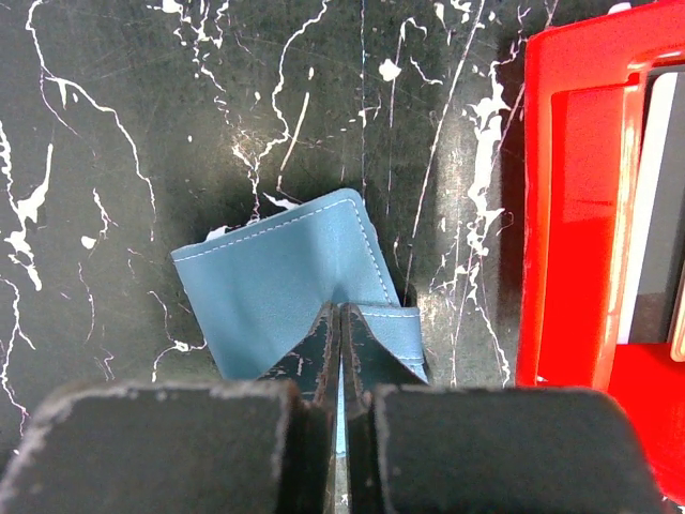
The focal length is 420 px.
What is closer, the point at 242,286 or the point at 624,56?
the point at 624,56

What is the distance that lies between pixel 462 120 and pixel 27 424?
0.247 m

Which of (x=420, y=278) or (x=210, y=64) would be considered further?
(x=420, y=278)

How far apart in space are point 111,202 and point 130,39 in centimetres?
6.0

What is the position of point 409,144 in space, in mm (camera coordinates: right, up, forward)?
(22, 41, 147)

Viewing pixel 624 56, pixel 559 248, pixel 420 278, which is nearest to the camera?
pixel 624 56

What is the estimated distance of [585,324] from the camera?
0.393 feet

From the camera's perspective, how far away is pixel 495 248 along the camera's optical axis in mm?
157

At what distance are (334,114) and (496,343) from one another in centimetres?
10.9

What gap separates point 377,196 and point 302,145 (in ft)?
0.107

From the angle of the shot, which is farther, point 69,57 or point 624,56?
point 69,57

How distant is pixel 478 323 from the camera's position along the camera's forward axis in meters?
0.168

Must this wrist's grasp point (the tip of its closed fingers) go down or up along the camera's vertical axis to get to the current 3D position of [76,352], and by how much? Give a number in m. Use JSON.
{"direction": "down", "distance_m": 0.022}

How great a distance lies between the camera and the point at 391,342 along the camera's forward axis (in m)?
0.164

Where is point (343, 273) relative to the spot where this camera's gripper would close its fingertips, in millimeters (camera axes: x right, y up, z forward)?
(0, 15, 6)

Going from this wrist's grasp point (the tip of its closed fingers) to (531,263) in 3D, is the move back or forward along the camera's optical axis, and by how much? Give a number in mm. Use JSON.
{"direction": "back", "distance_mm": 21}

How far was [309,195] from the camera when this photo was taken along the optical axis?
156 mm

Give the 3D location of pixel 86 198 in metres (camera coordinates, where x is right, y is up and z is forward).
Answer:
(-0.103, 0.025, 0.164)

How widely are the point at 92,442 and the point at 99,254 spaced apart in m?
0.164

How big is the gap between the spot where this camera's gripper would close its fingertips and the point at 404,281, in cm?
3.1

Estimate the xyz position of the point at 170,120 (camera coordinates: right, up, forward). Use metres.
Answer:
(-0.064, 0.051, 0.151)

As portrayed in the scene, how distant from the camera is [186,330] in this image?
0.181m

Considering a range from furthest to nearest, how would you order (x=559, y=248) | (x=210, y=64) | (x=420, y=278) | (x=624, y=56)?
(x=420, y=278)
(x=210, y=64)
(x=559, y=248)
(x=624, y=56)

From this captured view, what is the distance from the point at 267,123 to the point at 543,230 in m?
0.098

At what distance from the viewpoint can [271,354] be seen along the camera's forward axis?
165 millimetres

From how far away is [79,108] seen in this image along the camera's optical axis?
15.2 centimetres

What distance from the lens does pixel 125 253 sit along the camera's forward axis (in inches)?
6.71
